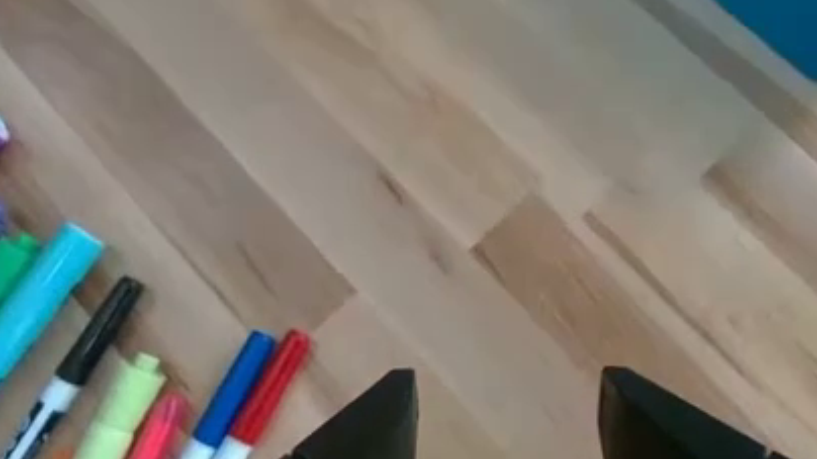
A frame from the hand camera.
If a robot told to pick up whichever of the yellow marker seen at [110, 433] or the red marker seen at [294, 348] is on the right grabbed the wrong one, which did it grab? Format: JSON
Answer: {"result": "the yellow marker"}
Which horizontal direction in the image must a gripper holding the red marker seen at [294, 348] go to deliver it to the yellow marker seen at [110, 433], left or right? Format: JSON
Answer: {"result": "left"}
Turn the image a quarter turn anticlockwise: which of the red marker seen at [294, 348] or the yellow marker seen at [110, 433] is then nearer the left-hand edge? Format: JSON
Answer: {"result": "the red marker"}
